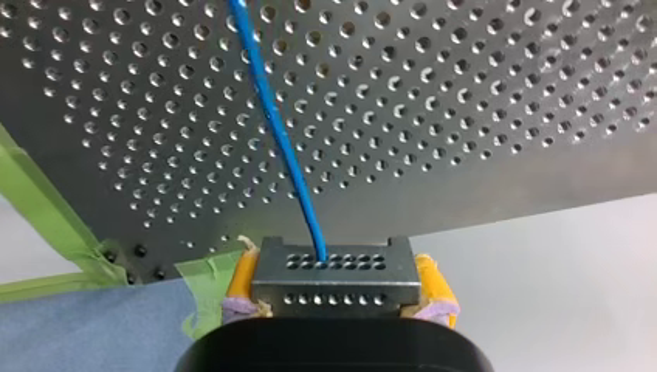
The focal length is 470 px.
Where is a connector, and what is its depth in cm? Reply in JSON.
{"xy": [333, 272], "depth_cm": 10.4}
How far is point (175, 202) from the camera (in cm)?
34.7
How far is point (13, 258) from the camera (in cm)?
39.1
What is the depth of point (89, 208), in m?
0.354
